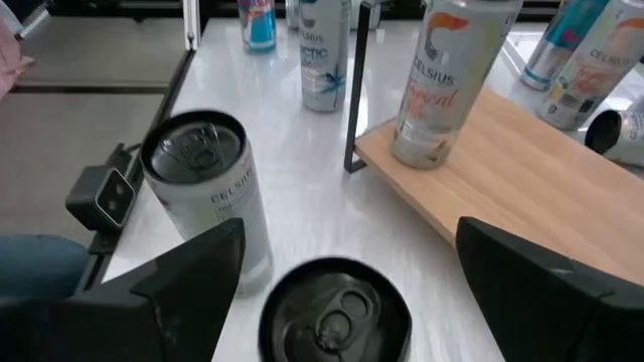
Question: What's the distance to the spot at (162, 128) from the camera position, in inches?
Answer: About 6.9 inches

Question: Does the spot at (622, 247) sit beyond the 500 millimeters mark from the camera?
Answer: No

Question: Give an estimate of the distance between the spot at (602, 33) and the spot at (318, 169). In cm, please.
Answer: About 32.9 centimeters

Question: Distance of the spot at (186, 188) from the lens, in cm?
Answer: About 15.6 centimeters

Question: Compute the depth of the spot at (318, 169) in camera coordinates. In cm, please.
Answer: About 36.6 centimeters

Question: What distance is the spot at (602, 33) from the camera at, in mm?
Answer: About 335 millimeters

